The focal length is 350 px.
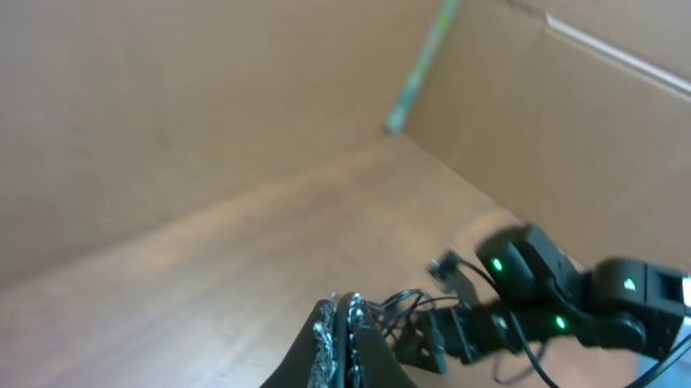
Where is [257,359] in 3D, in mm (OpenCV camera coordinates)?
(-132, 244, 516)

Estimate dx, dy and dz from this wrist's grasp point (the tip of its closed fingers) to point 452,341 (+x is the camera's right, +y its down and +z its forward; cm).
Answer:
(12.0, 13.1, 29.7)

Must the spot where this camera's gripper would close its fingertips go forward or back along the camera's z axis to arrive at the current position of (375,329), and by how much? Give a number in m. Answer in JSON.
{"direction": "back", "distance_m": 0.020}

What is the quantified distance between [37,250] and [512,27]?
100.1 centimetres

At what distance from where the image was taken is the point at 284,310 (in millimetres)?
582

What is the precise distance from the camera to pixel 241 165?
2.274 ft

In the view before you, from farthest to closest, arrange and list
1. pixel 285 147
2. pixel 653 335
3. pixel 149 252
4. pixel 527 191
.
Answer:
1. pixel 527 191
2. pixel 285 147
3. pixel 149 252
4. pixel 653 335

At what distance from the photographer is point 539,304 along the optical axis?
0.36 metres

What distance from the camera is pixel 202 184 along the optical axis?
0.65 meters

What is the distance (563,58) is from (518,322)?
0.66m

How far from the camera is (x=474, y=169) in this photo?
1.00m

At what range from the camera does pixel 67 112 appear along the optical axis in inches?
15.91

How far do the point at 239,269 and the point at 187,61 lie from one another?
0.34 m

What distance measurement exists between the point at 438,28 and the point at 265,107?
0.55 metres

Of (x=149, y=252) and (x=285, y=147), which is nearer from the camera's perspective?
(x=149, y=252)

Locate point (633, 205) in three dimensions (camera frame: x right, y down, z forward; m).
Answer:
(0.644, 0.024, 0.780)

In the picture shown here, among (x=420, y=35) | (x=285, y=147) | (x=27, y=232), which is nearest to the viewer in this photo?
(x=27, y=232)

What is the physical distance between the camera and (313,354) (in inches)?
2.53

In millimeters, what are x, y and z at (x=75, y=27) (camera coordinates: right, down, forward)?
(-280, -173, 358)

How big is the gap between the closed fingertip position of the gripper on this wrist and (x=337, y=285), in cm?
56.8

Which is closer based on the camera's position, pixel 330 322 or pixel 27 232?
pixel 330 322

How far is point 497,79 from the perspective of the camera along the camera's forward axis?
0.88 m

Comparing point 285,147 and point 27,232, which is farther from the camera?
point 285,147

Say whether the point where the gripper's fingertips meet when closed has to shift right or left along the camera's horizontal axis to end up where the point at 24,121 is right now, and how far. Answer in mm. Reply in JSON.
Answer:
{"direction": "left", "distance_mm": 351}

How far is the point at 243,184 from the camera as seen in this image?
0.74 m

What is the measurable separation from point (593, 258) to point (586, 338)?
0.67m

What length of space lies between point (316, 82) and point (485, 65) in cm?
45.9
